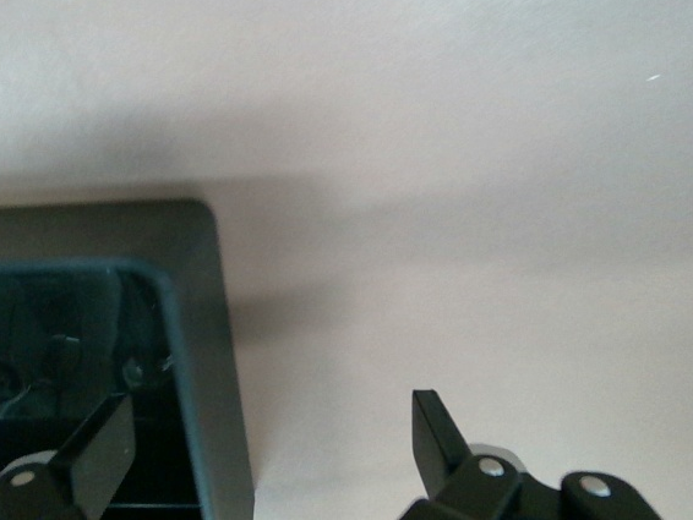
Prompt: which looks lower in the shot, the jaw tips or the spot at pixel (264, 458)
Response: the spot at pixel (264, 458)

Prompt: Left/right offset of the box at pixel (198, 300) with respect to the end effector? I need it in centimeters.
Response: 3.3 to the left

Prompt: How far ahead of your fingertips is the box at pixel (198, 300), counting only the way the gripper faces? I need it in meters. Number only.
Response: 0.034

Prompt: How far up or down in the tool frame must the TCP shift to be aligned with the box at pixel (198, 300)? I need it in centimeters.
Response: 2.6 up

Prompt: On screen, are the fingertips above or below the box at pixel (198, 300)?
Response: below

